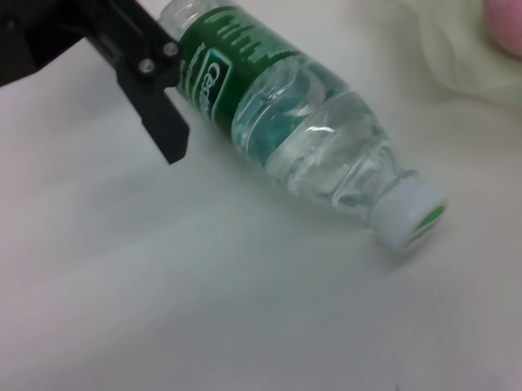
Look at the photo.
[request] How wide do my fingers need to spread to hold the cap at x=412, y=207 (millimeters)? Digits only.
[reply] 31
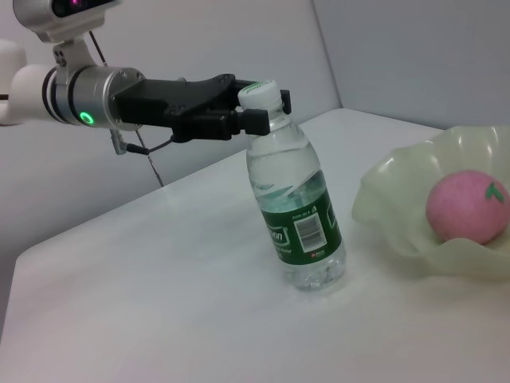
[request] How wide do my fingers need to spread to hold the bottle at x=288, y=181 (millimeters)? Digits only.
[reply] 58
